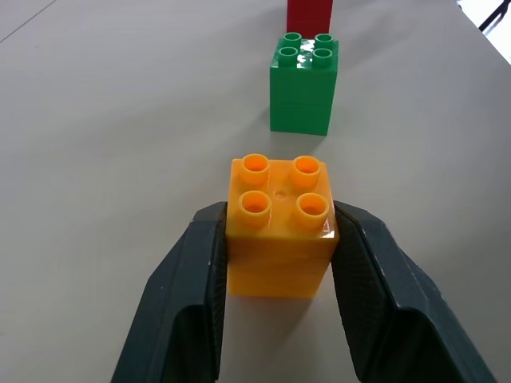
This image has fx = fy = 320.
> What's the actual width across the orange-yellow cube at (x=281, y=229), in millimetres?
30 millimetres
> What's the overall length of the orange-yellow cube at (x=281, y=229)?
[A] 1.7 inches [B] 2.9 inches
[A] 1.7 inches
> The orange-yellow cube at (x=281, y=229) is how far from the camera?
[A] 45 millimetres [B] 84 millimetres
[B] 84 millimetres
